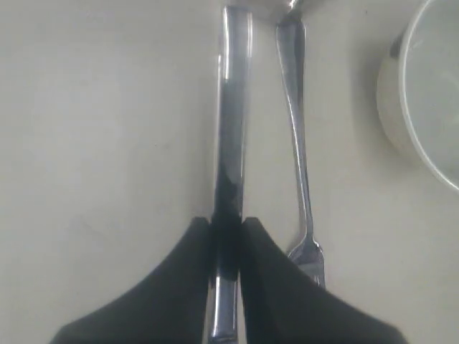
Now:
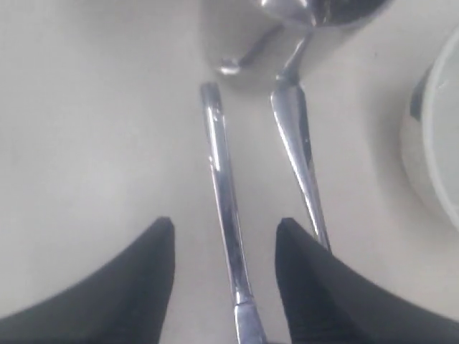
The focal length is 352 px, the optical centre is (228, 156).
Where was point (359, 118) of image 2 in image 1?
[345, 63]
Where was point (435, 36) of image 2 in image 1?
[415, 5]
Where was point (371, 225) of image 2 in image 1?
[341, 152]
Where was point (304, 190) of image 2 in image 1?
[293, 117]
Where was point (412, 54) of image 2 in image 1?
[394, 17]
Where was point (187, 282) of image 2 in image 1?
[185, 177]
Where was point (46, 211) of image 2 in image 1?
[68, 95]
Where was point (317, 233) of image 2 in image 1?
[297, 152]
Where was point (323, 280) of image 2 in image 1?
on the gripper
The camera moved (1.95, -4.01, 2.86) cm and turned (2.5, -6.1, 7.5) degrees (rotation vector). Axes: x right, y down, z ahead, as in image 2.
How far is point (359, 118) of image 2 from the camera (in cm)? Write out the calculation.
Same point in image 1: (345, 63)
Lens distortion: small
Without the rotation = (345, 63) rotated by (-2.5, 6.1, -7.5) degrees = (374, 59)
Disparity in y = 59 - 118 = -59 px
Pixels from centre = 59 - 156 = -97 px
Depth = (focal length * move down - pixels from centre * move ahead) / disparity = (352 * (-4.01) - (-97) * 2.86) / (-59) = (-1411.52 - (-277.42)) / (-59) = -1134.1 / (-59) = 19.2 cm
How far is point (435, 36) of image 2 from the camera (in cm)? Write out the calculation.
Same point in image 1: (415, 5)
Lens distortion: small
Without the rotation = (415, 5) rotated by (-2.5, 6.1, -7.5) degrees = (440, -12)
Disparity in y = -12 - 36 = -48 px
Pixels from centre = -12 - 156 = -168 px
Depth = (focal length * move down - pixels from centre * move ahead) / disparity = (352 * (-4.01) - (-168) * 2.86) / (-48) = (-1411.52 - (-480.48)) / (-48) = -931.04 / (-48) = 19.4 cm
